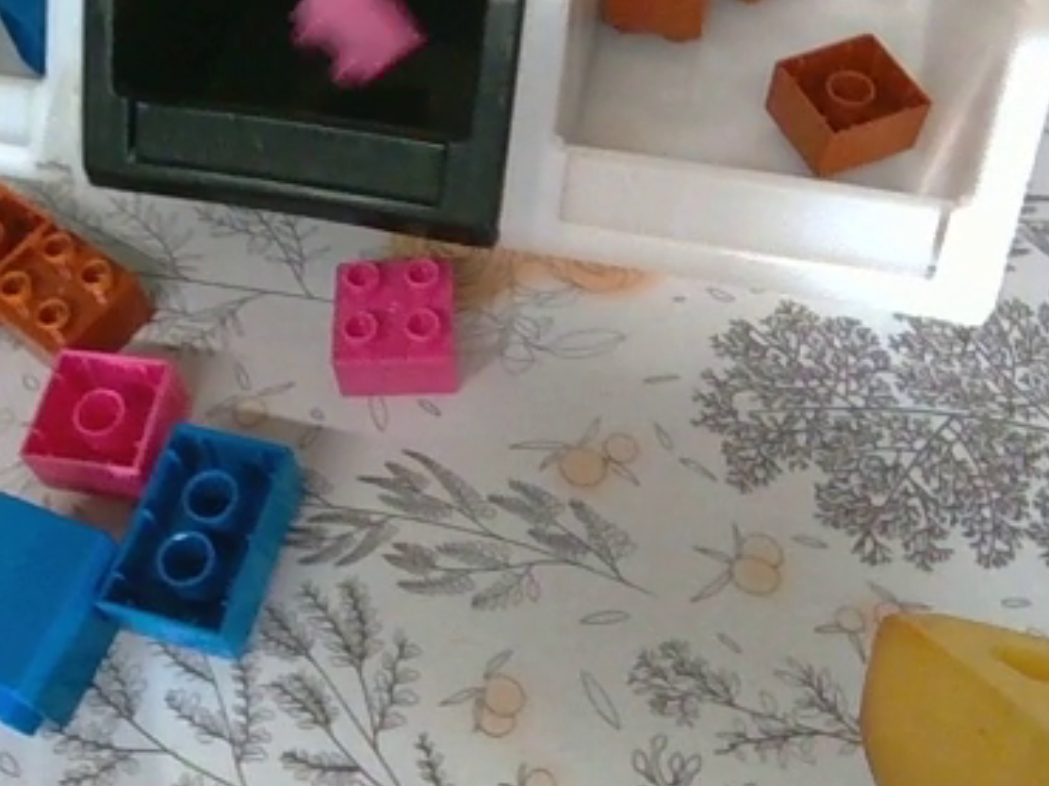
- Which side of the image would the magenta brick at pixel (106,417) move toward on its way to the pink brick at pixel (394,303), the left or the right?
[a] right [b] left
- a
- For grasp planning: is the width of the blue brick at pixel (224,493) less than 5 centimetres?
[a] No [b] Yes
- b
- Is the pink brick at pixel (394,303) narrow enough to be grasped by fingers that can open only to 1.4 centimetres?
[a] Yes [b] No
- b
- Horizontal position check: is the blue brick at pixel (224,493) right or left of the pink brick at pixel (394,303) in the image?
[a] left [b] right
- a
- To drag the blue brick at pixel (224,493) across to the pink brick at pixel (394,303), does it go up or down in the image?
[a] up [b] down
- a
